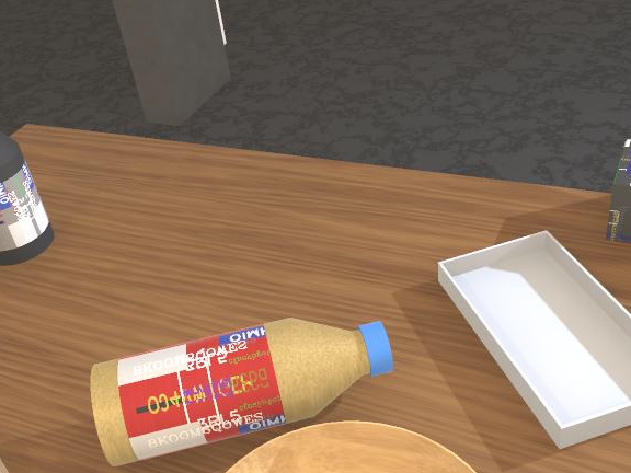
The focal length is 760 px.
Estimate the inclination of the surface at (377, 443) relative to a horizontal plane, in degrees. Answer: 79
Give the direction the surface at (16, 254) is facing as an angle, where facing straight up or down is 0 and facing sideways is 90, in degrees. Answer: 90
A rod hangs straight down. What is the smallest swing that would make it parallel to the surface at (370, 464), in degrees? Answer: 31
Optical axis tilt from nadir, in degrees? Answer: 53
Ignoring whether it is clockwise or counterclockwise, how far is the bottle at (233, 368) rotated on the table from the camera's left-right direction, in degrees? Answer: 13
